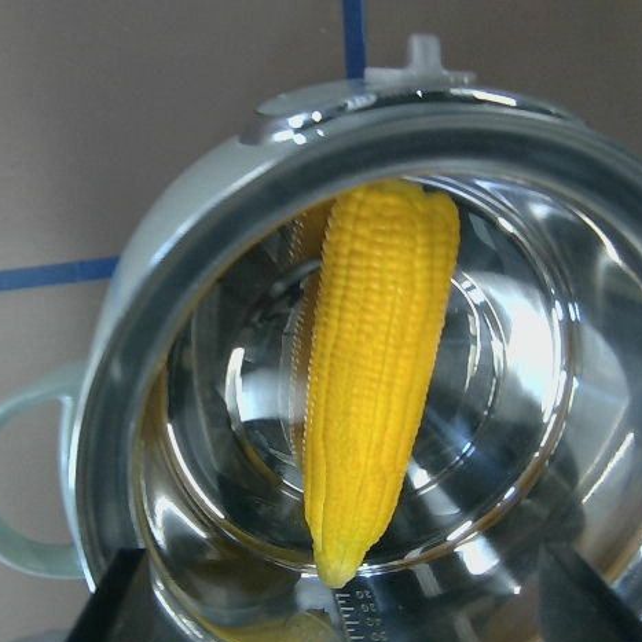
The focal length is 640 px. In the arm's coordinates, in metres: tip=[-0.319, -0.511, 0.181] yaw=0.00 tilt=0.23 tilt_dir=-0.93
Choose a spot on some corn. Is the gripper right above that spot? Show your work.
Corn: pixel (391, 241)
Where the gripper would land: (274, 373)
Gap right in the picture ≈ 0.037 m
Gap up in the picture ≈ 0.068 m
Picture right, in the arm's axes = (cos(yaw), sin(yaw)) = (cos(0.00), sin(0.00)) = (1.000, 0.000)
Picture up, in the arm's axes = (-sin(yaw), cos(yaw)) = (0.000, 1.000)
Move = gap right × picture right + gap up × picture up = 0.037 × (1.000, 0.000) + 0.068 × (0.000, 1.000) = (0.037, 0.068) m
Goal = tip + move = (-0.319, -0.511) + (0.037, 0.068) = (-0.282, -0.443) m
Length of the move = √(0.037² + 0.068²) = 0.077 m
Lined up (within 0.02 m)? 0.077 ≥ 0.02, so no
